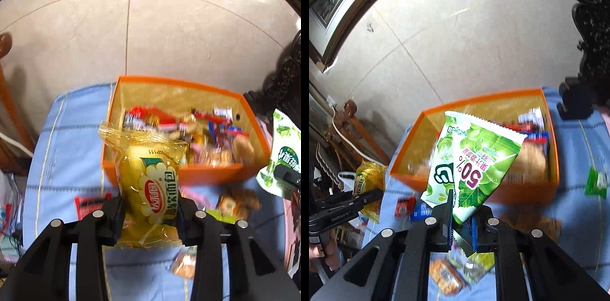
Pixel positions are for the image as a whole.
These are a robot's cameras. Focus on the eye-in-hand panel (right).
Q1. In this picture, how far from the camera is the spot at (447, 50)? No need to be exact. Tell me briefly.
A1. Approximately 320 millimeters.

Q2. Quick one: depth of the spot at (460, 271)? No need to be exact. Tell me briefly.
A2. Roughly 205 millimeters from the viewpoint.

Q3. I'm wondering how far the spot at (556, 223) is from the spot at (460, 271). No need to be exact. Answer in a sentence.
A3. They're about 206 millimeters apart.

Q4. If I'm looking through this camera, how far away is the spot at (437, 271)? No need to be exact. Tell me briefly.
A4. Looks like 202 millimeters.

